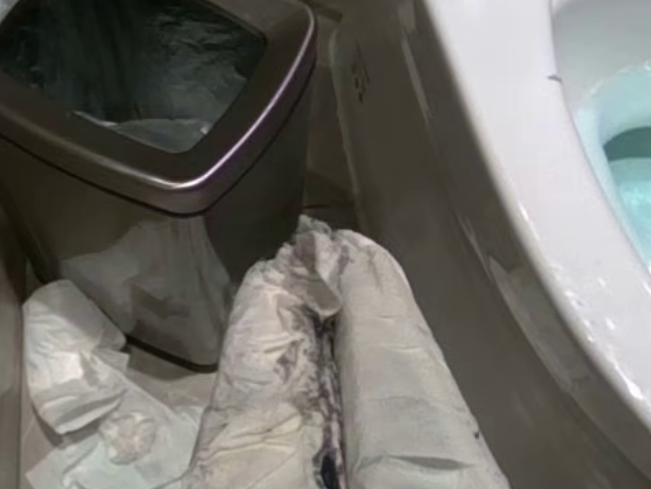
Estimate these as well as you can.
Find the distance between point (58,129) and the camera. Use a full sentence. Point (58,129) lies at roughly 54.6 cm from the camera.
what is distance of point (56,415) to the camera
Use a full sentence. Point (56,415) has a depth from the camera of 71.0 cm.
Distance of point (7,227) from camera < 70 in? Yes
